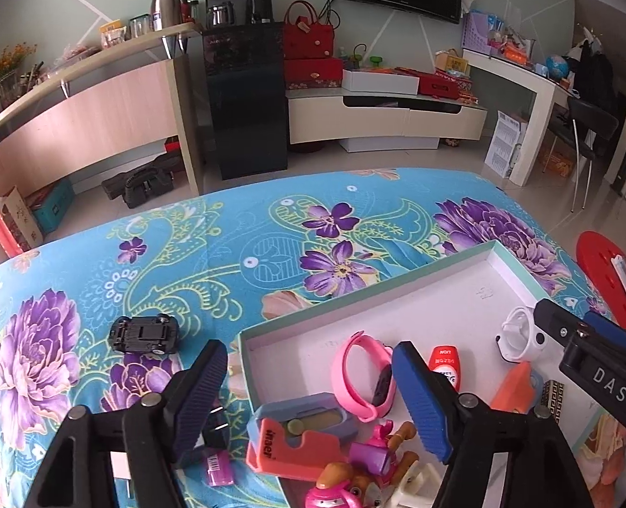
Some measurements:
In this picture, how far from the camera is the spot at [421, 75] in centimeters? Spell it out. -> One hundred twenty-nine centimetres
Guess how far the orange-and-blue case at [298, 439] is from the lens. Measure in centimeters. Spell it out. -> Thirteen centimetres
At what distance from the camera does the spot at [99, 233] appear in centimeters? Spell it out. -> Thirty-one centimetres
Quick one: depth of the pink pup toy at [347, 489] in centimeters? Spell it out. -> Ten centimetres
How far from the camera would you say the black plug at [216, 430] is in centimeters? Spell it out. -> Fifteen centimetres
How far from the camera would you say the spot at [445, 427] is in centimeters? Spell it out. -> Six centimetres
